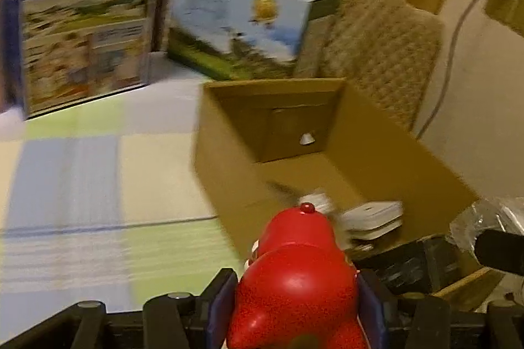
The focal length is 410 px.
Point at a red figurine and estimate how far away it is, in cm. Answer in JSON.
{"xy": [298, 292], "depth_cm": 12.3}
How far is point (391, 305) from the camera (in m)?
0.11
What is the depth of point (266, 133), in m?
0.55
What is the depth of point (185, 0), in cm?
66.9
